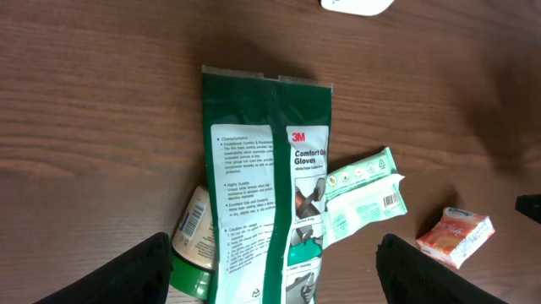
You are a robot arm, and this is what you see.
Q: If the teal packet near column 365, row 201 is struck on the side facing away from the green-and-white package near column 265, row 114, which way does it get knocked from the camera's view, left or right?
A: left
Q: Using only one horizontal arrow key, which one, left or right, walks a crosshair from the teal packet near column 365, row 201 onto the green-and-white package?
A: left
